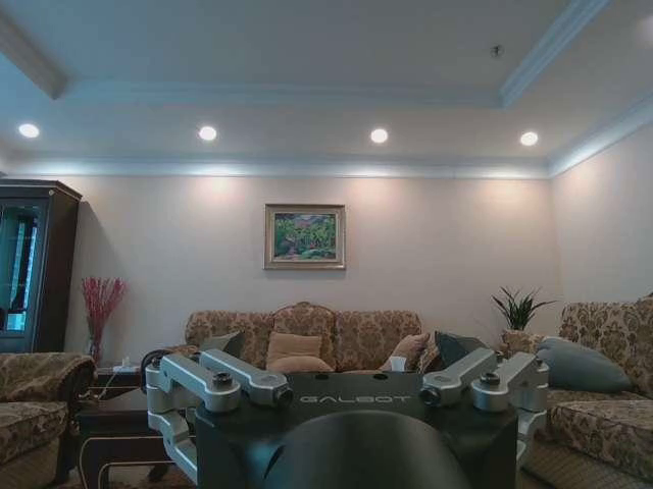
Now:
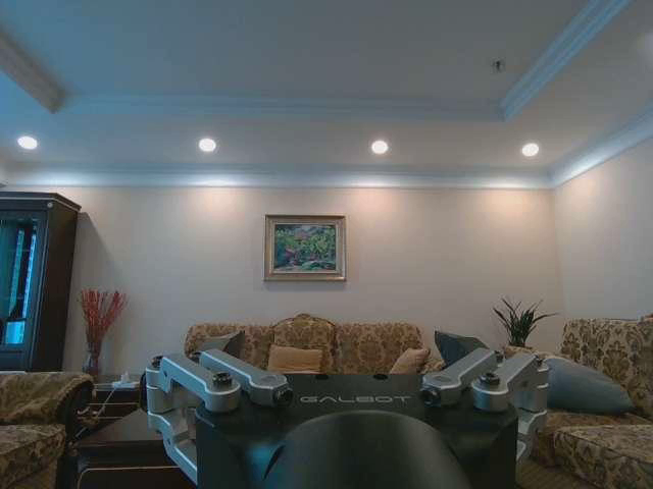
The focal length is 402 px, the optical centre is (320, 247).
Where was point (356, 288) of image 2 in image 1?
[356, 277]
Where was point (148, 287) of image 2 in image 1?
[149, 275]
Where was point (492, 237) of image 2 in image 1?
[491, 227]
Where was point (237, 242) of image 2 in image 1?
[237, 231]
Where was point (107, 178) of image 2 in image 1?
[108, 167]
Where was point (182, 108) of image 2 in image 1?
[182, 94]
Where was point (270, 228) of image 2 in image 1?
[270, 217]
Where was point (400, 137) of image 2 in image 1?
[398, 126]
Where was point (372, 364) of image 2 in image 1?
[372, 350]
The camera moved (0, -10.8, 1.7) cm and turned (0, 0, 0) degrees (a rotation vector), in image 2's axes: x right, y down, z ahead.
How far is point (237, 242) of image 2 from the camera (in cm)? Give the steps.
Match in image 1: (237, 231)
Lens distortion: small
Corrected for the turn = (237, 231) rotated by (0, 0, 0) degrees = (237, 231)
Parallax in y = 231 - 242 = -11 px
Pixels from centre = 231 - 247 = -16 px
Depth = (focal length * move down - pixels from centre * move ahead) / parallax = (402 * (-10.8) - (-16) * 1.7) / (-11) = (-4341.6 - (-27.2)) / (-11) = -4314.4 / (-11) = 392.2 cm
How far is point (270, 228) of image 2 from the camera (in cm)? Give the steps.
Match in image 1: (270, 217)
Lens distortion: small
Corrected for the turn = (270, 217) rotated by (0, 0, 0) degrees = (270, 217)
Parallax in y = 217 - 228 = -11 px
Pixels from centre = 217 - 247 = -30 px
Depth = (focal length * move down - pixels from centre * move ahead) / parallax = (402 * (-10.8) - (-30) * 1.7) / (-11) = (-4341.6 - (-51)) / (-11) = -4290.6 / (-11) = 390.1 cm
